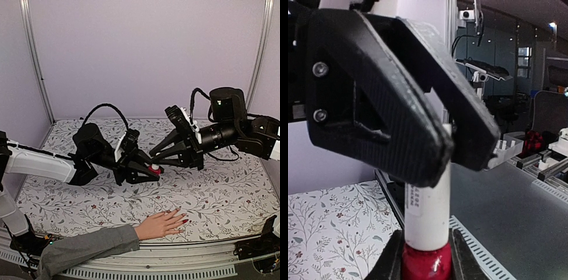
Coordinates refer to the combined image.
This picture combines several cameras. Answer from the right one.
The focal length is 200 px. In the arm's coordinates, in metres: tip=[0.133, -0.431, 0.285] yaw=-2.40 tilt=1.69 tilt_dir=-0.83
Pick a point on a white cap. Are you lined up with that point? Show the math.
White cap: pixel (427, 213)
Going straight down, the gripper lands at: (426, 237)
Error right in the picture: about 0.001 m
Error up in the picture: about -0.023 m, ignoring height (the point only appears above the landing spot because of the viewpoint)
Picture right, in the arm's axes = (cos(yaw), sin(yaw)) = (cos(-2.40), sin(-2.40)) = (-0.737, -0.675)
Picture up, in the arm's axes = (-sin(yaw), cos(yaw)) = (0.675, -0.737)
Move = error right * picture right + error up * picture up = 0.001 * (-0.737, -0.675) + (-0.023) * (0.675, -0.737) = (-0.016, 0.016) m
Goal = tip + move = (0.133, -0.431) + (-0.016, 0.016) = (0.117, -0.415) m
Length of the move = sqrt((-0.016)^2 + 0.016^2) = 0.023 m
Lined up (within 0.02 m)? 0.023 >= 0.02, so no
